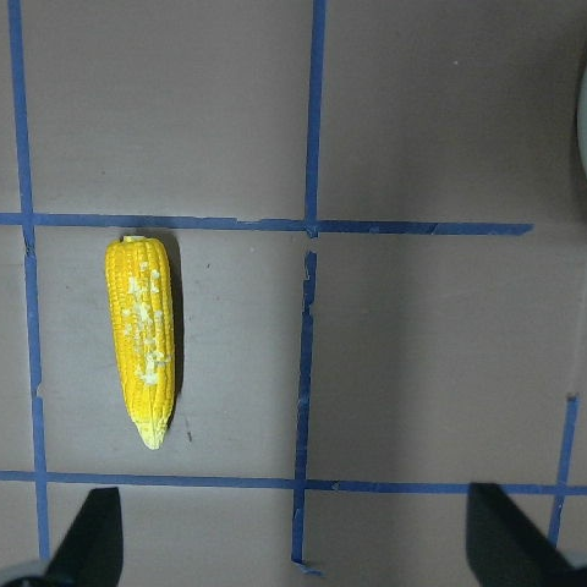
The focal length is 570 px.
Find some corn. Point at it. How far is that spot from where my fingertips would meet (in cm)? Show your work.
Where the fingertips would meet: pixel (289, 499), depth ≈ 16.0 cm
Corn: pixel (137, 263), depth ≈ 43.8 cm
Forward = object depth − fingertip depth = 43.8 − 16.0 = 27.8 cm
Right of the fingertips ≈ -9.6 cm
Down from the fingertips ≈ -8.2 cm
Distance = √(forward² + right² + down²) = √(27.8² + (-9.6)² + (-8.2)²) = 30.5 cm
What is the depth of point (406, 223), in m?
0.472
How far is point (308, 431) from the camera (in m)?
0.512
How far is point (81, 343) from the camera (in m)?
0.498
